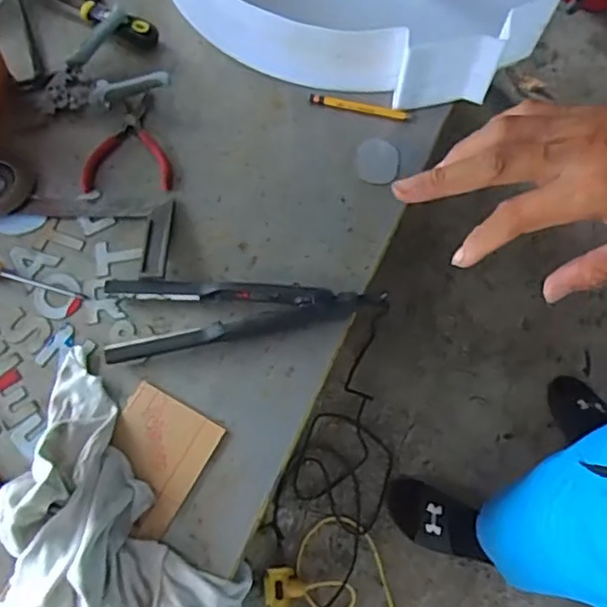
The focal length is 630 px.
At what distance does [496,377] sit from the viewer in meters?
1.46

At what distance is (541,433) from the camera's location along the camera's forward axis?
56.08 inches

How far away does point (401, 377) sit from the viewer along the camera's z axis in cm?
143.2

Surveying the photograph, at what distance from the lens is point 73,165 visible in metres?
0.75

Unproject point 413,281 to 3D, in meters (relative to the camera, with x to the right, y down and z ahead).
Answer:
(0.255, -0.052, 1.464)

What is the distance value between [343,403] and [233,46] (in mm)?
841

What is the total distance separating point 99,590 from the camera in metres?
0.55

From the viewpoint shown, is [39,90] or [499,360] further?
[499,360]

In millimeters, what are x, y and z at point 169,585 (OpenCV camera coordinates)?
(-123, 258, 580)

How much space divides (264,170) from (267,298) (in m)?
0.17

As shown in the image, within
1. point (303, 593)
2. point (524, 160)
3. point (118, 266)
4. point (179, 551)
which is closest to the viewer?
point (524, 160)

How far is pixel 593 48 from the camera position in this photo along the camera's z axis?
1.80 meters

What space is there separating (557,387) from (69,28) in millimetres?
1206

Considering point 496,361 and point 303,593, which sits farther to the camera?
point 496,361

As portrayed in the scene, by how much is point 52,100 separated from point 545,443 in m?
1.21

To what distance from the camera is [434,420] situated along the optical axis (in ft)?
4.64

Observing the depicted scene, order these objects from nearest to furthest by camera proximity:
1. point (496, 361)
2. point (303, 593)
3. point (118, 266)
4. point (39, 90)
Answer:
point (118, 266) → point (39, 90) → point (303, 593) → point (496, 361)

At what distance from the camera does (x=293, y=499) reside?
4.418 feet

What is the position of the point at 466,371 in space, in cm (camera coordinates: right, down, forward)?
(37.5, 15.6, 145.7)

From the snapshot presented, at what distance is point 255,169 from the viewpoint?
753mm

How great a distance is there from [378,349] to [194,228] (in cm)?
79.2

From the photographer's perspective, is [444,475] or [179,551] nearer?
[179,551]

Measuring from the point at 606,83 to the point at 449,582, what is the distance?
1417 millimetres
